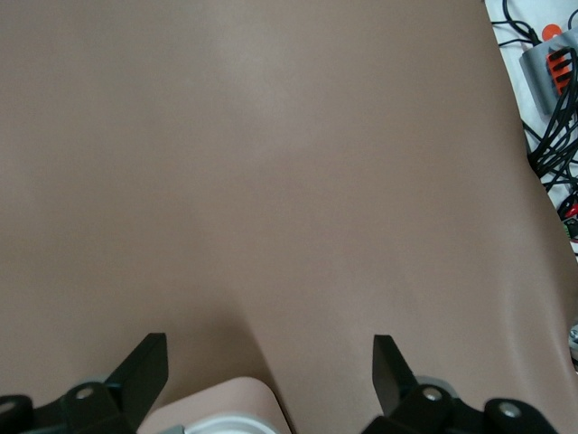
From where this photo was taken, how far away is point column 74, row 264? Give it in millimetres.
Approx. 483 millimetres.
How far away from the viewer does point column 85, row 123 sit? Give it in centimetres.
Approx. 47 centimetres.
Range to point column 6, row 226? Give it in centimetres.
Approx. 48 centimetres.
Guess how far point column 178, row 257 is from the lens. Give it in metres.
Approx. 0.49 metres.
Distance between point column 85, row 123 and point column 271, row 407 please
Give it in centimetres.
Approx. 45 centimetres.
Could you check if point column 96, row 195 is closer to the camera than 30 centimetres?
Nope.
